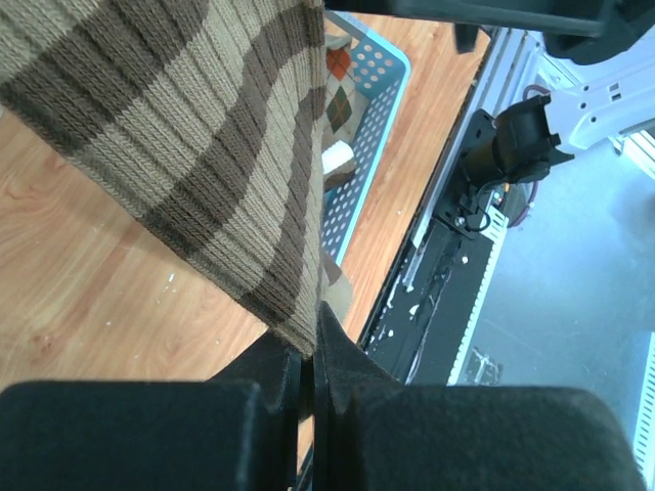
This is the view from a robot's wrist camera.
i need the depth for point (43, 117)
In m, please. No need to be exact.
Roughly 0.05 metres
i need the depth for point (303, 301)
In m, please. No need to be exact.
Roughly 0.09 metres
i need the depth for point (402, 147)
In m, please. No need to be exact.
Roughly 0.59 metres
i need the depth for point (646, 137)
In m, please. No need to be exact.
Roughly 0.85 metres
i need the depth for point (632, 325)
In m, please. No need to be exact.
Roughly 0.72 metres
i need the depth for point (344, 104)
In m, please. No need to be exact.
Roughly 0.51 metres
What's the camera depth reading for point (507, 304), in m? No need to be exact.
Roughly 0.61 metres
How far does point (646, 137) sit from point (344, 104), in m? No need to be exact.
Roughly 0.67 metres
